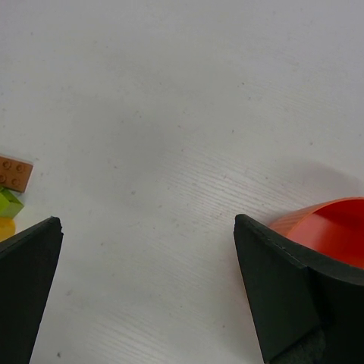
[request] Q: how far are the fingertips from the bowl at column 346, row 223? A rough figure will do.
[reply] 236 millimeters
